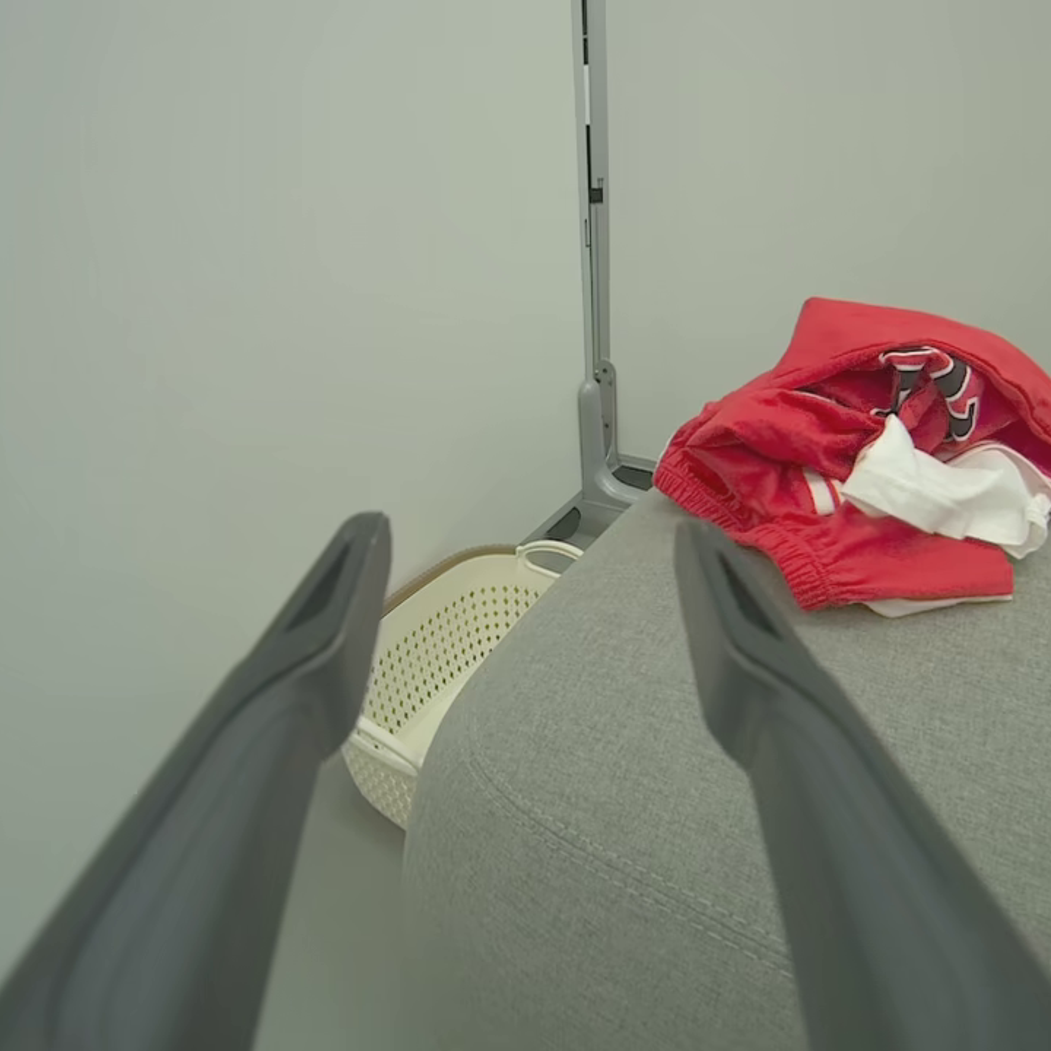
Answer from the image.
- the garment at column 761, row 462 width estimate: 15.3 centimetres.
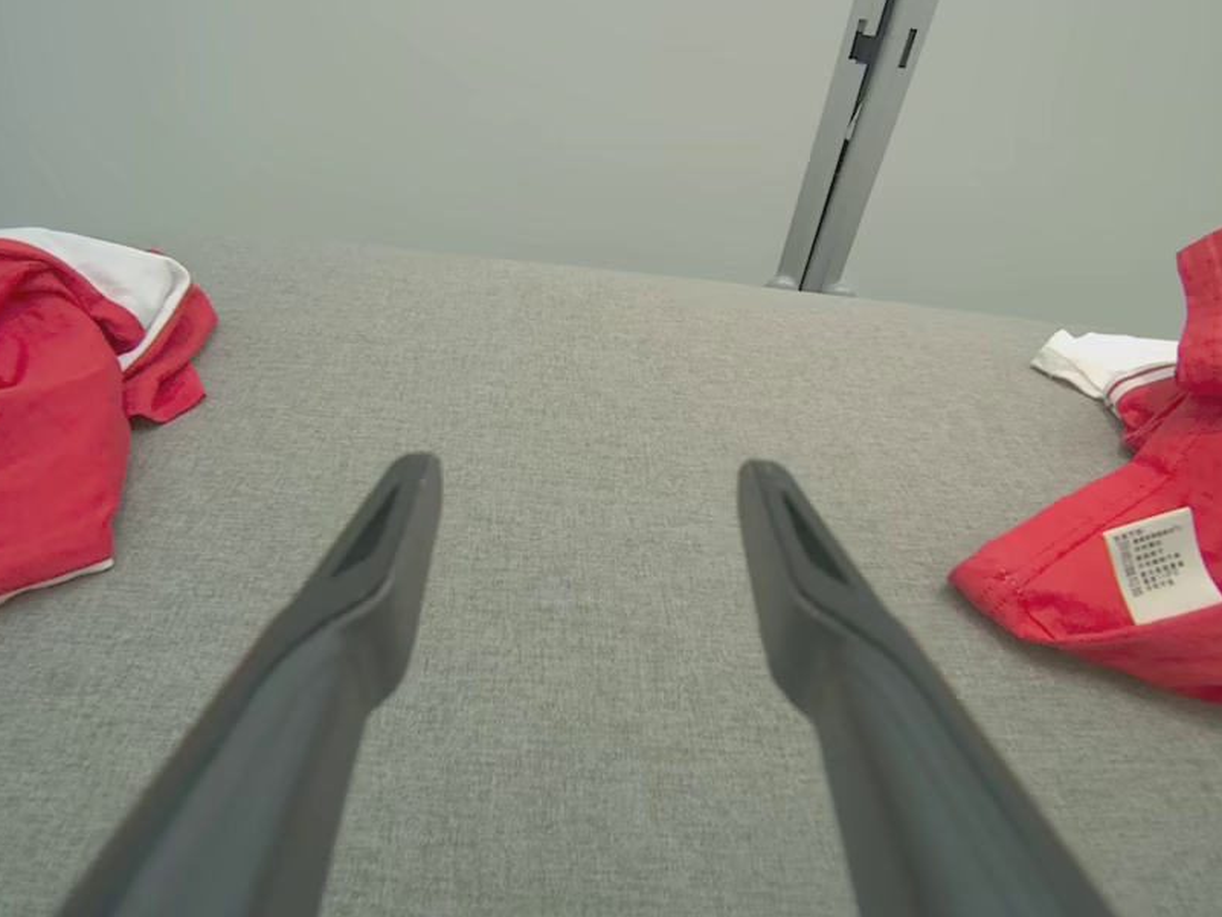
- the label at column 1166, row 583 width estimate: 2.5 centimetres.
